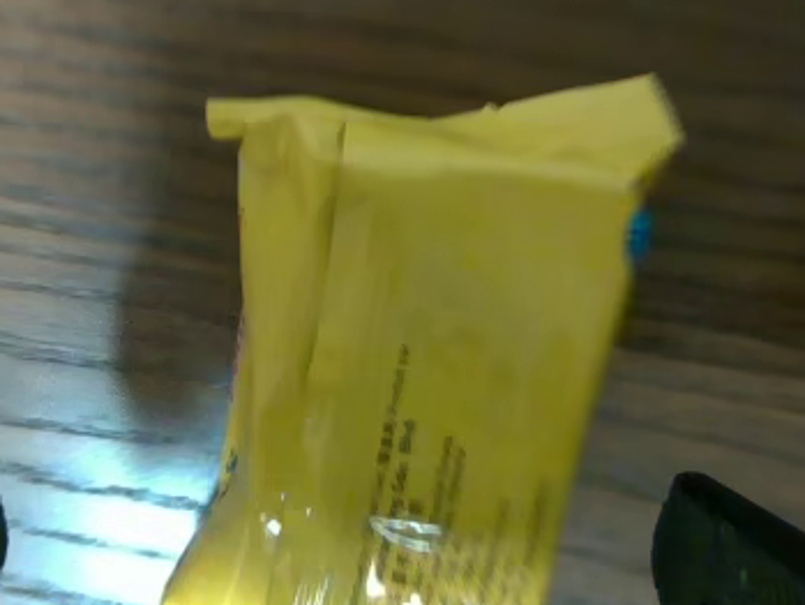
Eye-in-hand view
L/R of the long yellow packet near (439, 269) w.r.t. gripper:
right
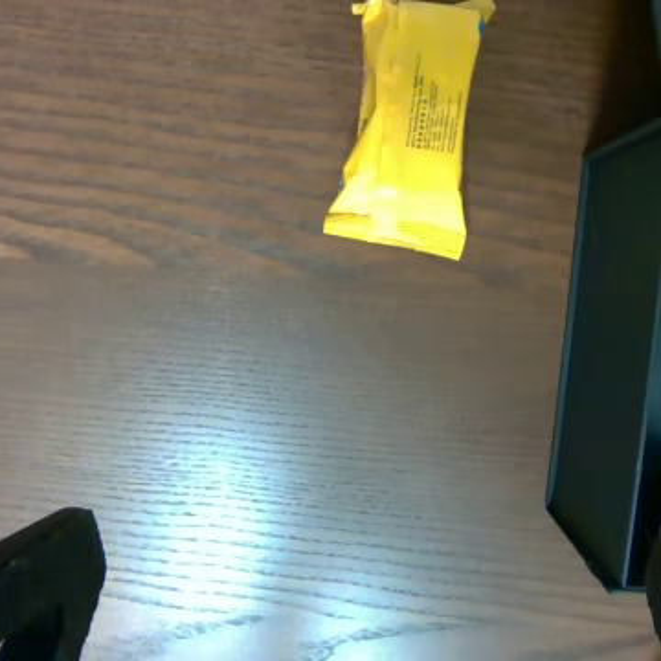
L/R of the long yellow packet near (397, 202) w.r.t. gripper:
right
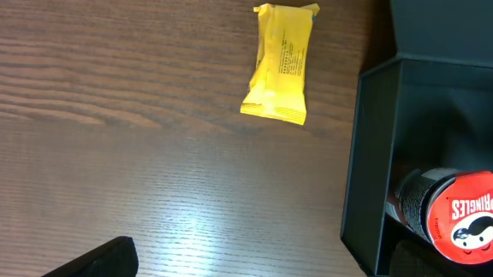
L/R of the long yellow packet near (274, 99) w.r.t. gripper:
right
